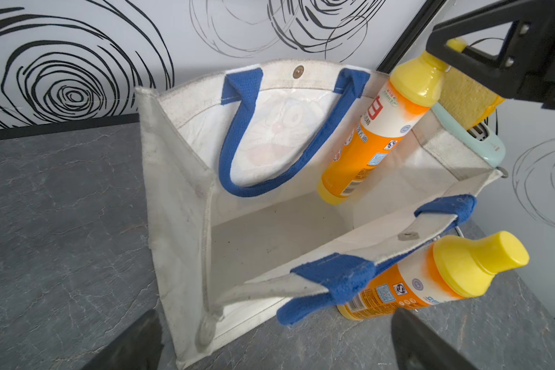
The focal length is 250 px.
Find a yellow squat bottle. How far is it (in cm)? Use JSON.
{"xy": [408, 94], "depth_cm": 24.5}
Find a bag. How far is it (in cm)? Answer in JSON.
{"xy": [254, 248], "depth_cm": 37.1}
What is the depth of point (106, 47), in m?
0.354
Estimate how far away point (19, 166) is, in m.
0.319
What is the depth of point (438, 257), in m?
0.236
